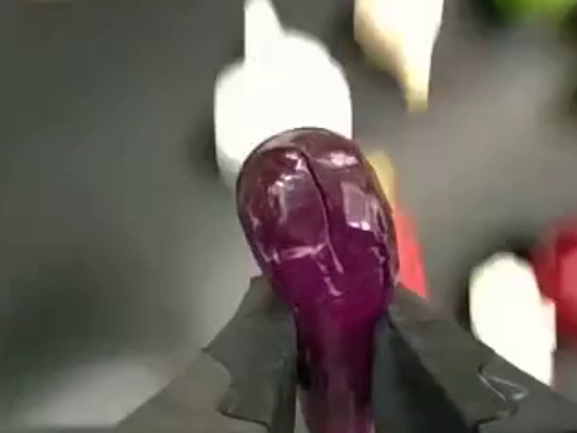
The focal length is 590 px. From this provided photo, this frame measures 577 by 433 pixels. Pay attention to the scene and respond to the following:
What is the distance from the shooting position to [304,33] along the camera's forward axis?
11.77 inches

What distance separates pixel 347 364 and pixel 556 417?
0.129 feet

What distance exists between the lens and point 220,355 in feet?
0.24

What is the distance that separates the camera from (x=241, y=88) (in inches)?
9.61

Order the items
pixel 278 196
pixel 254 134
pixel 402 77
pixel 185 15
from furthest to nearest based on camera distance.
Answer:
pixel 402 77
pixel 185 15
pixel 254 134
pixel 278 196

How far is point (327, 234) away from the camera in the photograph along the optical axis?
0.284 ft

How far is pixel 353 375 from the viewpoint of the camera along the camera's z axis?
0.10 metres

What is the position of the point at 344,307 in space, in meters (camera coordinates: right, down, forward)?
(0.008, 0.014, 0.091)

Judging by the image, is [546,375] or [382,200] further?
[546,375]

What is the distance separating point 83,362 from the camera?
0.816ft

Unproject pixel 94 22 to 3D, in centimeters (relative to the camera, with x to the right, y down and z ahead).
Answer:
(-8.8, -8.8, 26.3)

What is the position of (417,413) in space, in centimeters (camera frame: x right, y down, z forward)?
(1.6, 2.4, 7.4)

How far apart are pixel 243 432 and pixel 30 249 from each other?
219 mm

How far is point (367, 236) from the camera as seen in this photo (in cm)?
8.8

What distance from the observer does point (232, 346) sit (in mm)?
77

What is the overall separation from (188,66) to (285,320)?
0.21m

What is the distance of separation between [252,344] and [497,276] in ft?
0.85

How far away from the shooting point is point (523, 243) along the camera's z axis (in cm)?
33.5

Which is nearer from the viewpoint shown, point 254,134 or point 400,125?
point 254,134

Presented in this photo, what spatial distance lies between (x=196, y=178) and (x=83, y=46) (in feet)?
0.25

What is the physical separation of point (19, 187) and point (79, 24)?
0.255ft

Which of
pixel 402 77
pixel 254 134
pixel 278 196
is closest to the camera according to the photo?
pixel 278 196
